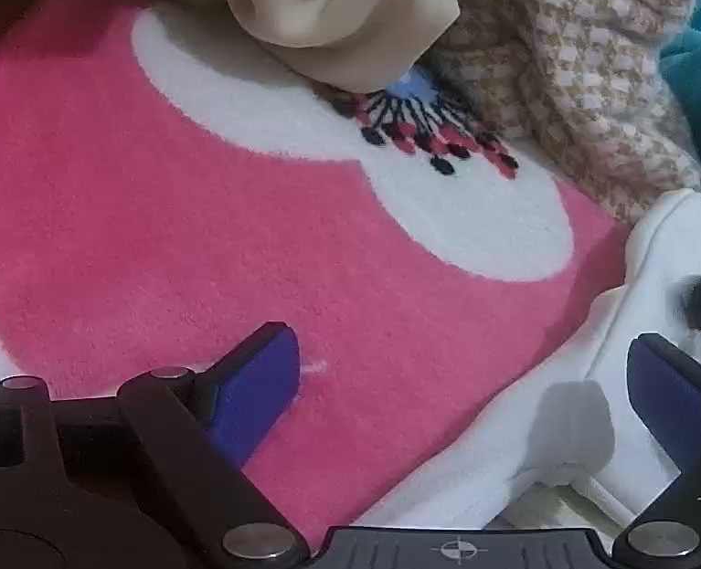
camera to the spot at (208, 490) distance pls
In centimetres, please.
Around 7.7 centimeters
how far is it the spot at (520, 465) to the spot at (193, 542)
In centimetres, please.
Around 8.3 centimeters
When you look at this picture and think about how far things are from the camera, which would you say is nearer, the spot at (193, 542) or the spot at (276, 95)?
The spot at (193, 542)
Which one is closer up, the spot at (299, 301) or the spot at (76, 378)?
The spot at (76, 378)
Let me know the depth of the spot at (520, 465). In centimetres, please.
Around 13.5 centimeters
